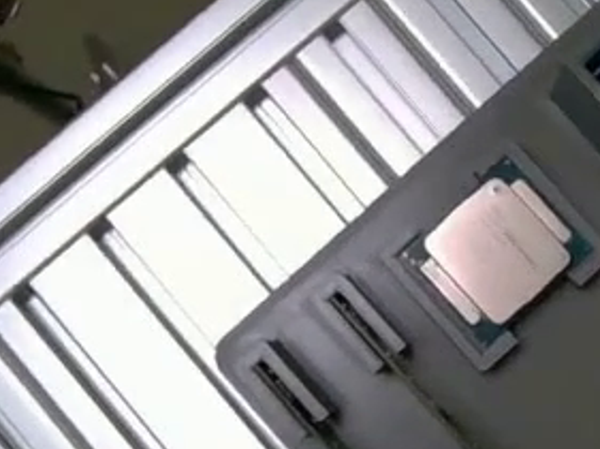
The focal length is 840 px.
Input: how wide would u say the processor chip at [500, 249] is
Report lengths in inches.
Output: 1.9 in
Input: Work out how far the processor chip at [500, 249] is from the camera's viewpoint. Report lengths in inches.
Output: 11.9 in
